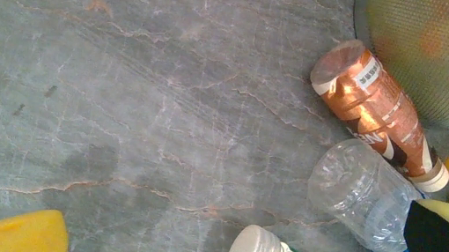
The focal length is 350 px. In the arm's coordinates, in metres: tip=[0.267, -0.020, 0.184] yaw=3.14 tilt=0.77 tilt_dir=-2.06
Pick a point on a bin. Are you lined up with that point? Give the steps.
Bin: at (446, 11)
Going straight down, the gripper lands at: (139, 186)
Gap right in the image ≈ 0.226 m
Gap up in the image ≈ 0.134 m
Image right, in the arm's axes = (cos(yaw), sin(yaw)) = (cos(3.14), sin(3.14)) = (-1.000, 0.002)
Image up, in the arm's axes = (-sin(yaw), cos(yaw)) = (-0.002, -1.000)
Move = gap right · image right + gap up · image up = 0.226 · (-1.000, 0.002) + 0.134 · (-0.002, -1.000) = (-0.226, -0.134) m
Goal = tip + move = (0.267, -0.020) + (-0.226, -0.134) = (0.041, -0.154) m
Length of the move = √((-0.226)² + (-0.134)²) = 0.263 m
Lined up (within 0.02 m)? 0.263 ≥ 0.02, so no
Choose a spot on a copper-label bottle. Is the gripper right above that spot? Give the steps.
Copper-label bottle: at (370, 103)
Going straight down, the gripper lands at: (139, 186)
Gap right in the image ≈ 0.161 m
Gap up in the image ≈ 0.059 m
Image right, in the arm's axes = (cos(yaw), sin(yaw)) = (cos(3.14), sin(3.14)) = (-1.000, 0.002)
Image up, in the arm's axes = (-sin(yaw), cos(yaw)) = (-0.002, -1.000)
Move = gap right · image right + gap up · image up = 0.161 · (-1.000, 0.002) + 0.059 · (-0.002, -1.000) = (-0.161, -0.059) m
Goal = tip + move = (0.267, -0.020) + (-0.161, -0.059) = (0.106, -0.079) m
Length of the move = √((-0.161)² + (-0.059)²) = 0.171 m
Lined up (within 0.02 m)? 0.171 ≥ 0.02, so no
